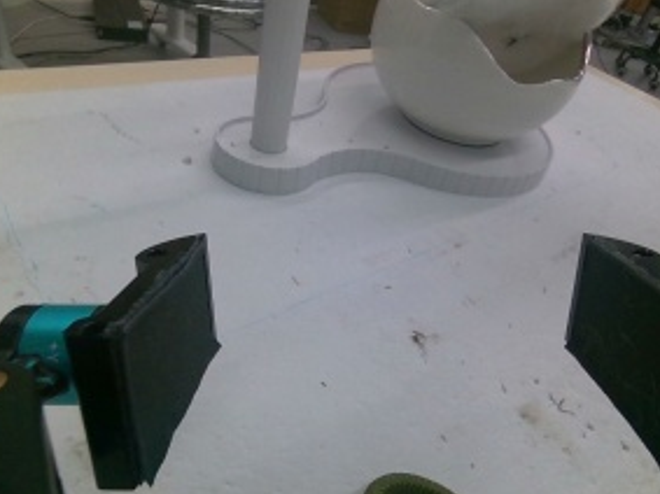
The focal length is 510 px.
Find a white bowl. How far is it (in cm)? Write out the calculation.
Location: (479, 89)
Edge pixels: (371, 43), (565, 102)
Size in the image = √((565 - 371)² + (102 - 43)²) = 203 px
Actual size ≈ 12.2 cm
Distance from the camera = focal length · actual size / size in the image = 510 · 12.2 / 203 = 30.7 cm
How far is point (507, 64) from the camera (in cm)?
30.2
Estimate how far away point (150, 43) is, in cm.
193.5
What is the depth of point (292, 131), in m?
0.299
